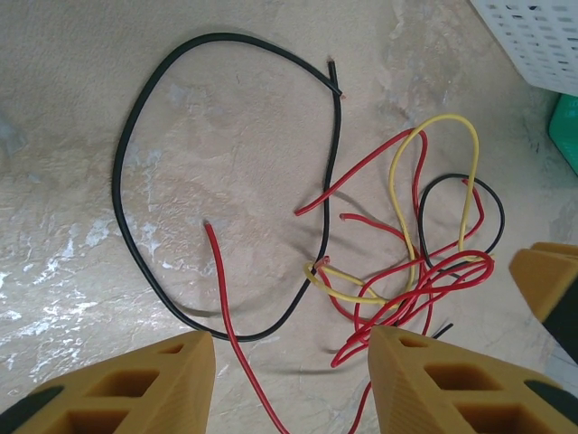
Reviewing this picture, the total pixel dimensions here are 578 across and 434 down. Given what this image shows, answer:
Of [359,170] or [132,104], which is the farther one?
[359,170]

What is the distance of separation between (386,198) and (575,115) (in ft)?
0.796

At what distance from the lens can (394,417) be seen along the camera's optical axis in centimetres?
7.4

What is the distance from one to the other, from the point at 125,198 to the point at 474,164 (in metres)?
0.250

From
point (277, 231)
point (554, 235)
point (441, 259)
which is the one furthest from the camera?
point (554, 235)

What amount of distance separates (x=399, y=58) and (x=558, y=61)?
11.8 cm

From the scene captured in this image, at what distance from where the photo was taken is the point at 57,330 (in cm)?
14.7

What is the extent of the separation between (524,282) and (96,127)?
0.728 ft

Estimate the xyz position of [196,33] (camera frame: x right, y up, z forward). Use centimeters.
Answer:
(-3.8, 7.7, 14.9)

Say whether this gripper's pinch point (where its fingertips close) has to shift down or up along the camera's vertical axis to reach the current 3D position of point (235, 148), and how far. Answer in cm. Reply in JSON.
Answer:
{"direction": "up", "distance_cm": 6.6}

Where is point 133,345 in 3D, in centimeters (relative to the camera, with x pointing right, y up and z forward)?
(-7.3, -6.3, 16.8)

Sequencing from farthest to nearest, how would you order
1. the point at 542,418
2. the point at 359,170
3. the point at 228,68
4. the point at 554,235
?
the point at 554,235
the point at 359,170
the point at 228,68
the point at 542,418

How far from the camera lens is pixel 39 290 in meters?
0.140

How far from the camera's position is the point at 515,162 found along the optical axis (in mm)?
342

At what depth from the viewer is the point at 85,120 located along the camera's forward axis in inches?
5.28

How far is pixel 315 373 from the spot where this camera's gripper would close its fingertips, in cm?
17.7

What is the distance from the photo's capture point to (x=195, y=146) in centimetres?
16.1

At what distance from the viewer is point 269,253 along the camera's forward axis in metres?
0.200

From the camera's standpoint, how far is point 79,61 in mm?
129

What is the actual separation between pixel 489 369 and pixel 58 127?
0.152 m

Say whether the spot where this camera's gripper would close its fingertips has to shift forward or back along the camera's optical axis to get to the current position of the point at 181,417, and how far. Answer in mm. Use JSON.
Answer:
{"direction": "back", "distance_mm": 24}

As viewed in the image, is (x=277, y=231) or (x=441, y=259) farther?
(x=441, y=259)

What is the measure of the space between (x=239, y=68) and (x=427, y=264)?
0.214 m

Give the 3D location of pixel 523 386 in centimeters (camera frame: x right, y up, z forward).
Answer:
(4.2, -3.0, 6.1)

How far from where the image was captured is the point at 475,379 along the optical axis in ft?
0.224

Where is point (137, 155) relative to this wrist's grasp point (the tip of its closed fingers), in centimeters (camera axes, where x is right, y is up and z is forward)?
(-6.3, 5.9, 5.4)

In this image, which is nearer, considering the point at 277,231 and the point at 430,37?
the point at 277,231
